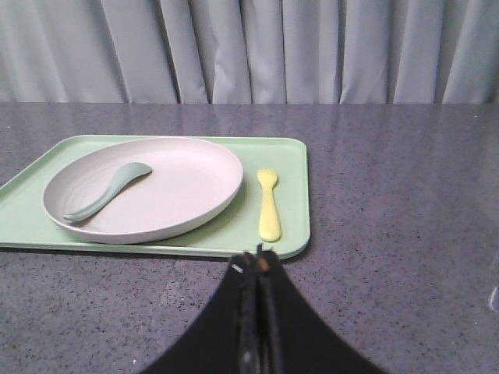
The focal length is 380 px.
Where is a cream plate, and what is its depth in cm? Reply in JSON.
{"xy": [195, 179], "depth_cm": 49.3}
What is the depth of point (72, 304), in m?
0.328
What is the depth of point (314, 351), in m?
0.066
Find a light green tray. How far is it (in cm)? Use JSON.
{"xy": [231, 234], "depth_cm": 39.7}
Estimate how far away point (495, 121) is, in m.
0.637
